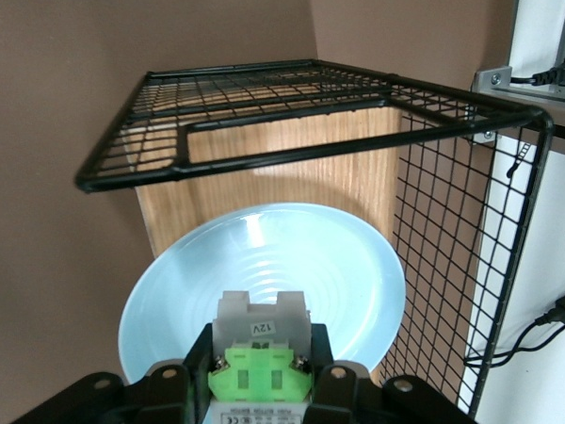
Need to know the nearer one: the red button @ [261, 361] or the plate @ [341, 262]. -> red button
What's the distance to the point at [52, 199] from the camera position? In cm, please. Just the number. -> 33.9
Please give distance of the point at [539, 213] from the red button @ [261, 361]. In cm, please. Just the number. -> 53.6
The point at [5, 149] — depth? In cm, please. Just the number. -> 31.3
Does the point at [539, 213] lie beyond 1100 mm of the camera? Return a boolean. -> False
